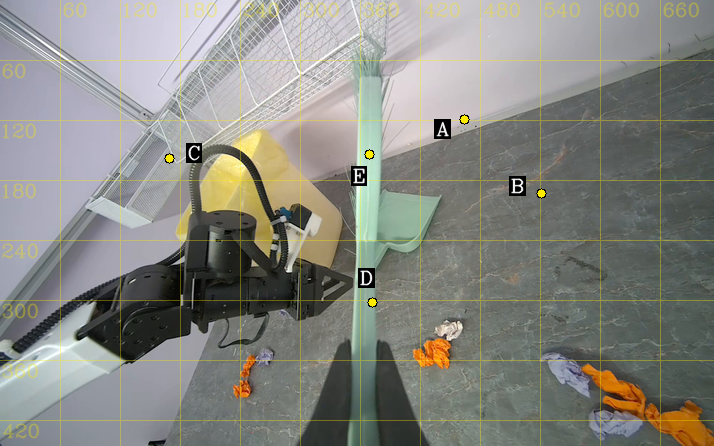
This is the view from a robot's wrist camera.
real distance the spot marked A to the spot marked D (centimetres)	56
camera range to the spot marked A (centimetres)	55
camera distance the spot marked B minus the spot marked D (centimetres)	30
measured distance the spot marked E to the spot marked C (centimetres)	74
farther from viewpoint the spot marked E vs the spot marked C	spot marked C
